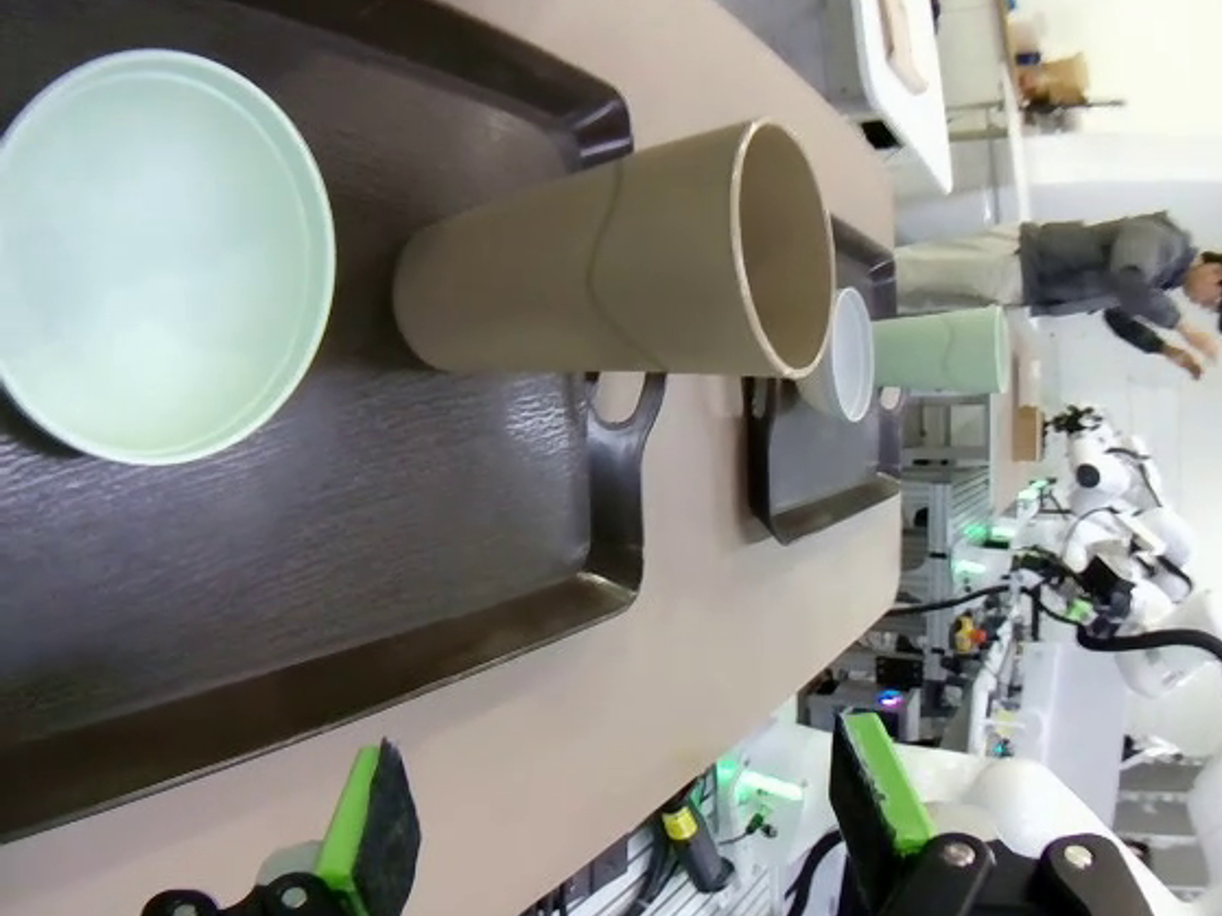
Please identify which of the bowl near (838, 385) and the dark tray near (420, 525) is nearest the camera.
The dark tray.
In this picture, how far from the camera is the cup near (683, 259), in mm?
Approx. 225 millimetres.
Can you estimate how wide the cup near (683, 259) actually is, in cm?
Approx. 7.4 centimetres.
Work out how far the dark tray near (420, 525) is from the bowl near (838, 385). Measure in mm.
Approx. 390 millimetres.
